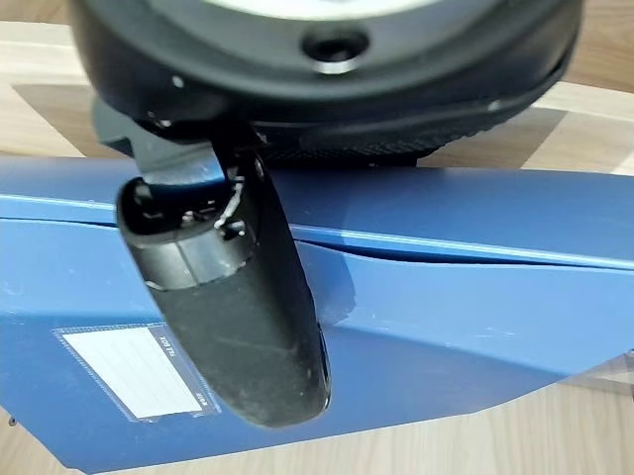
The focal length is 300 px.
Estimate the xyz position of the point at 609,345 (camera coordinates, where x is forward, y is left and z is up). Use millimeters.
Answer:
(117, -116, -39)

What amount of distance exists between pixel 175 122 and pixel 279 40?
0.084 ft

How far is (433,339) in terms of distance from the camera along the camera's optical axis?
4.61 inches

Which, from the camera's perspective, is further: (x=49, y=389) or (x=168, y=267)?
(x=49, y=389)

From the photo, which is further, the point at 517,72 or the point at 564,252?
the point at 564,252

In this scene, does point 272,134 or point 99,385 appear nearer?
point 272,134

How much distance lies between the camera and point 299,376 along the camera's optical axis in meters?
0.08

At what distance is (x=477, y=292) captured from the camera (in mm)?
99

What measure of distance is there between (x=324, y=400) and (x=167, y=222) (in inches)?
2.97

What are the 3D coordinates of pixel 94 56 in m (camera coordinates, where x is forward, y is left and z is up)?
(0.051, 0.038, 0.033)

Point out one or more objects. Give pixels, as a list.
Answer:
- pale label (130, 371)

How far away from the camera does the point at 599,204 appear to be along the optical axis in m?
0.11

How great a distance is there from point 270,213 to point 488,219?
0.239ft

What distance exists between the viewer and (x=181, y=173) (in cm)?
6.1

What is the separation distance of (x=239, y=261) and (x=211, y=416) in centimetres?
13.2

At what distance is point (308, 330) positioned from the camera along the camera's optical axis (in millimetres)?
82

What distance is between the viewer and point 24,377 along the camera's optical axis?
0.431 ft

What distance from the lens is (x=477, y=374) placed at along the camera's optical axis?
0.448ft
